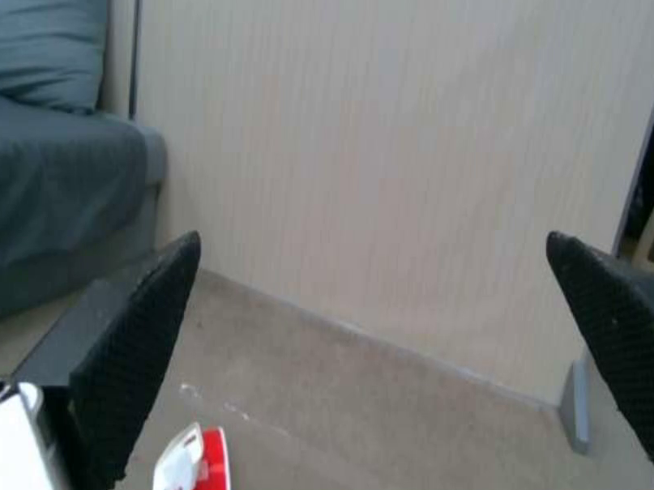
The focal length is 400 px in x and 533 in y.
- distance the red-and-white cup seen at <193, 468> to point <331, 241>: 61.3 centimetres
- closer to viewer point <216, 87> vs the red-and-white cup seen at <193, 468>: the red-and-white cup seen at <193, 468>
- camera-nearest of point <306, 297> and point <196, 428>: point <196, 428>
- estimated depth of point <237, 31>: 106.8 centimetres
